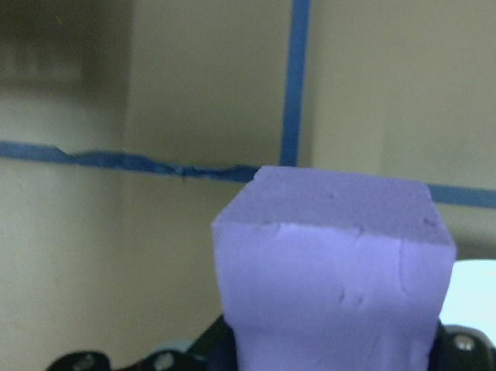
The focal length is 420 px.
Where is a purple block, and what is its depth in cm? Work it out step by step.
Location: (334, 271)
Endpoints: (216, 268), (451, 268)
Size in the image = 451 - 216 = 235 px
Actual size ≈ 6.2 cm
Depth = focal length × actual size / size in the image = 420 × 6.2 / 235 = 11.1 cm
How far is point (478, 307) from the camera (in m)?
0.221
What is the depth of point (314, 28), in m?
0.232
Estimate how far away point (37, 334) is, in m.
0.258
